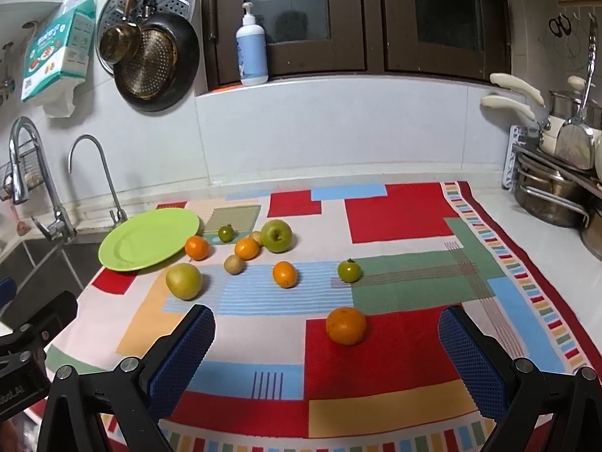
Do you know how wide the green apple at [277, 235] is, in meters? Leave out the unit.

0.046

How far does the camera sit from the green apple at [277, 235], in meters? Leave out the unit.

0.393

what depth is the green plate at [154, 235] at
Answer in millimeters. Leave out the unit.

460

